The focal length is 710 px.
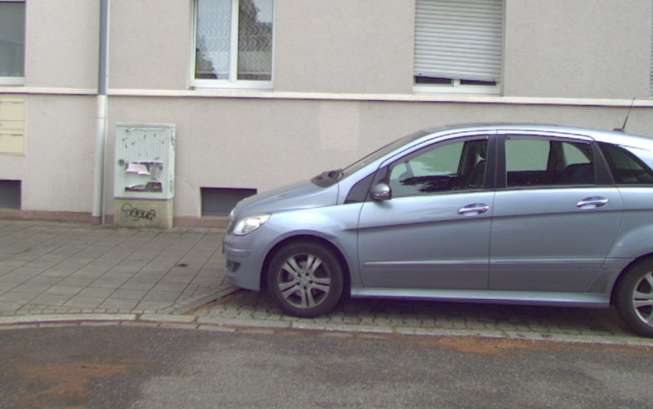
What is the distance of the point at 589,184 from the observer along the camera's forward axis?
5.74m

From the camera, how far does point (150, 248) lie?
319 inches

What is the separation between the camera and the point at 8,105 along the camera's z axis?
9.64 m

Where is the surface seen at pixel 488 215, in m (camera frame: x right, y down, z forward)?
(1.27, 0.08, 5.72)

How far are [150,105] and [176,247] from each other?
8.07 feet

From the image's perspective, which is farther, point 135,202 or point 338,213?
point 135,202

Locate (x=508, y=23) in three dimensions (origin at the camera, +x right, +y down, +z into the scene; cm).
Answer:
(244, -234, 954)

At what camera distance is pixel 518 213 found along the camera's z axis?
224 inches

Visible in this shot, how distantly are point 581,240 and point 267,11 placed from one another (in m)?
5.88

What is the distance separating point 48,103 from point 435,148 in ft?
20.4

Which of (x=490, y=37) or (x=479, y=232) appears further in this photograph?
(x=490, y=37)

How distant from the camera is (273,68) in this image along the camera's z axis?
9.70 metres

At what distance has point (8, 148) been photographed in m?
9.70

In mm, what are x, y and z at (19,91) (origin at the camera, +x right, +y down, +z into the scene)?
(-4314, -1516, 9583)

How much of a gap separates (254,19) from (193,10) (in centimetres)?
89

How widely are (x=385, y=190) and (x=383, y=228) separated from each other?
314mm

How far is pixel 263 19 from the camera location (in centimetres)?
997

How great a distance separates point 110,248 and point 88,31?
3285mm

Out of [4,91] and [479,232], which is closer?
[479,232]

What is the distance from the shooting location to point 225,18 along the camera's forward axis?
9975 millimetres

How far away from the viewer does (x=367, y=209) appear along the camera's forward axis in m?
5.80
